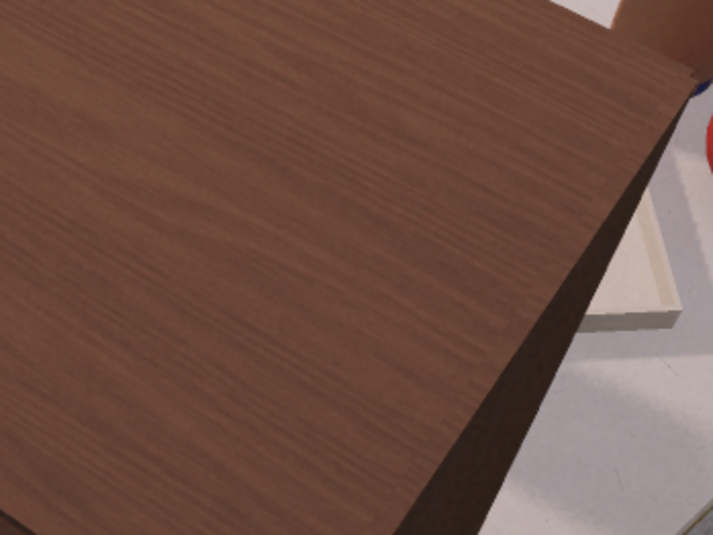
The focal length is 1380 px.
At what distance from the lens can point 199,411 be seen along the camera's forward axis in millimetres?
307

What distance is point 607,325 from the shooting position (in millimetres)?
719

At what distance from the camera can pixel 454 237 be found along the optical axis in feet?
1.118

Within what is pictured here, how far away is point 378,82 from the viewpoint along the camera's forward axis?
366 millimetres

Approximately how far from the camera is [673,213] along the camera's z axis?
771 millimetres

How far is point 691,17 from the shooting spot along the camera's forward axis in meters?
0.755

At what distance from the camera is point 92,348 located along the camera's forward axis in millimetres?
313
